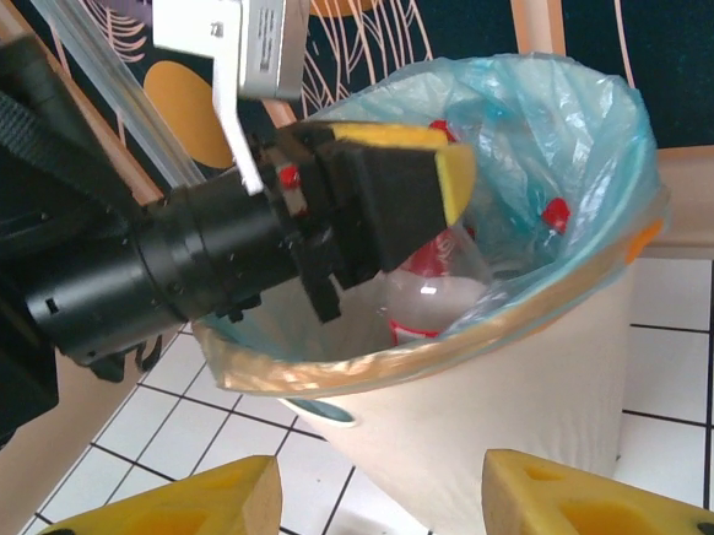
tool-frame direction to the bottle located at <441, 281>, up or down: Down
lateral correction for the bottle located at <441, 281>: Right
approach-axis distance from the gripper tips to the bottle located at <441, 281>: 0.18 m
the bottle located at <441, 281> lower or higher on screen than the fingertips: Higher
